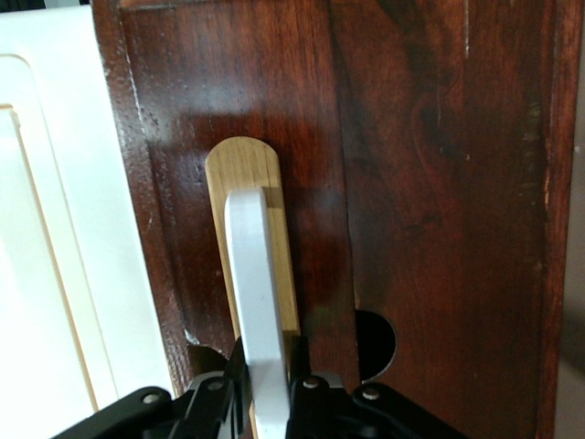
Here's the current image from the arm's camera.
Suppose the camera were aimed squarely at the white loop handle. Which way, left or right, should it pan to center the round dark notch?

Right.

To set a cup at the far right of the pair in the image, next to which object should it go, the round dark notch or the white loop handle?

The round dark notch.

